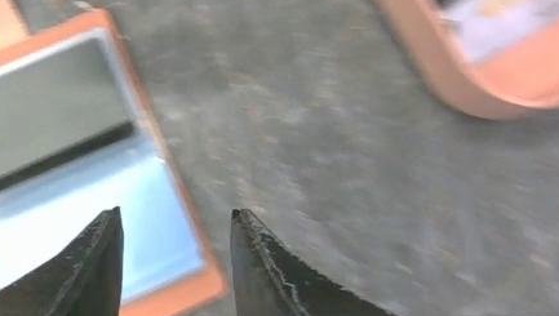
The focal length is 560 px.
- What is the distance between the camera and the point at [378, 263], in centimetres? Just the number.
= 29.0
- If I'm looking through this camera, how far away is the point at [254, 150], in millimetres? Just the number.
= 287
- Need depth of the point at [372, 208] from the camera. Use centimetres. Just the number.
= 29.3
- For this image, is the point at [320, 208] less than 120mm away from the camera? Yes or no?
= No.
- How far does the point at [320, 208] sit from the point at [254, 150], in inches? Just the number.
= 1.7
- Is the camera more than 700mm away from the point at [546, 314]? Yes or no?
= No.
